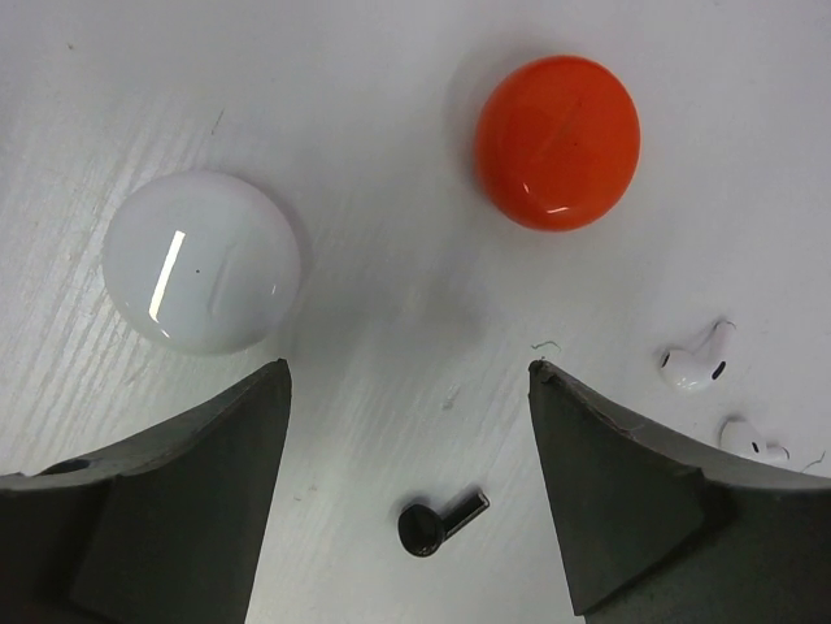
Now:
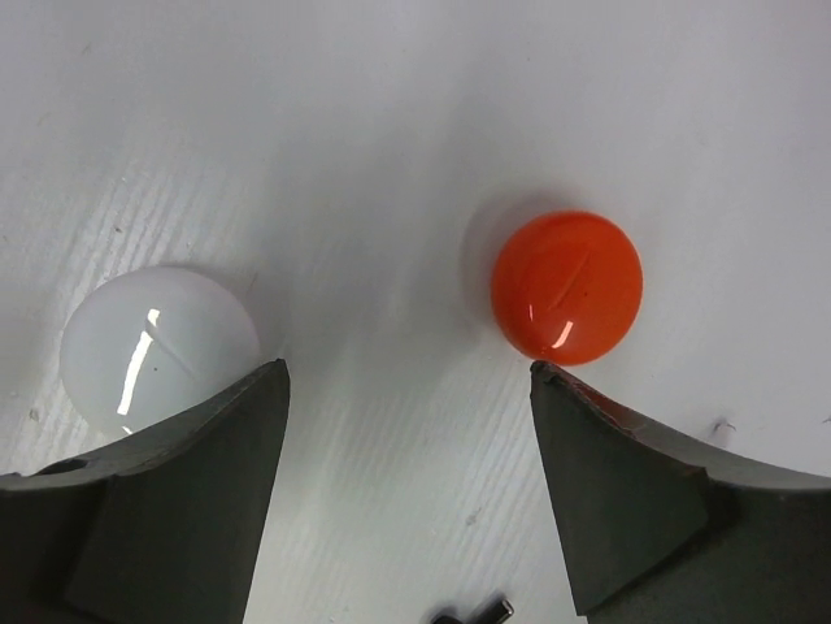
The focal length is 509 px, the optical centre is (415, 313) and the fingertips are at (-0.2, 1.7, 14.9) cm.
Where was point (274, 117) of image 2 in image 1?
out of view
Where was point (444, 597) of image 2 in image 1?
[417, 485]
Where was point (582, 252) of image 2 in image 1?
[568, 100]
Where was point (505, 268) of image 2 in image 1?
[487, 128]
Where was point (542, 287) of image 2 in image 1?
[527, 144]
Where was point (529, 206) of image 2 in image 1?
[511, 59]
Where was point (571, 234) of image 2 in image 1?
[555, 82]
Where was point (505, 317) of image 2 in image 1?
[491, 183]
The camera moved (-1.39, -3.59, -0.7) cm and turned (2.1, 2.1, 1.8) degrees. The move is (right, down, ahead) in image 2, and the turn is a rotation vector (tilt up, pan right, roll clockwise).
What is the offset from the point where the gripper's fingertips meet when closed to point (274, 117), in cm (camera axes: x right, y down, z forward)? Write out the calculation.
Match in image 1: out of view, so can't triangulate
Estimated depth ≈ 14.3 cm
Right of the camera = (x − centre x) × depth / focal length = (274 − 415) × 14.3 / 509 = -4.0 cm
Down from the camera = (y − centre y) × depth / focal length = (117 − 313) × 14.3 / 509 = -5.5 cm
From the fingertips = (right, down, depth) − fingertips = (-4.0, -5.5, 14.3) − (-0.2, 1.7, 14.9) = (-3.8, -7.2, -0.6) cm
Between the fingers? no
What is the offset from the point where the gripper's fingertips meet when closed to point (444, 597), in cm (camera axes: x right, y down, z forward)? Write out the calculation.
Match in image 1: (417, 485)
Lens distortion: small
Corrected for the turn = (417, 485) rotated by (-2.1, -2.1, -1.8) degrees = (404, 506)
Parallax in y = 506 − 597 = -91 px
Pixels from centre = 506 − 313 = 193 px
Depth = (focal length × move down − pixels from centre × move ahead) / parallax = (509 × (-3.59) − 193 × (-0.7)) / (-91) = (-1827.31 − (-135.1)) / (-91) = -1692.21 / (-91) = 18.6 cm
Right of the camera = (x − centre x) × depth / focal length = (444 − 415) × 18.6 / 509 = 1.1 cm
Down from the camera = (y − centre y) × depth / focal length = (597 − 313) × 18.6 / 509 = 10.4 cm
From the fingertips = (right, down, depth) − fingertips = (1.1, 10.4, 18.6) − (-0.2, 1.7, 14.9) = (1.3, 8.7, 3.7) cm
Between the fingers? no
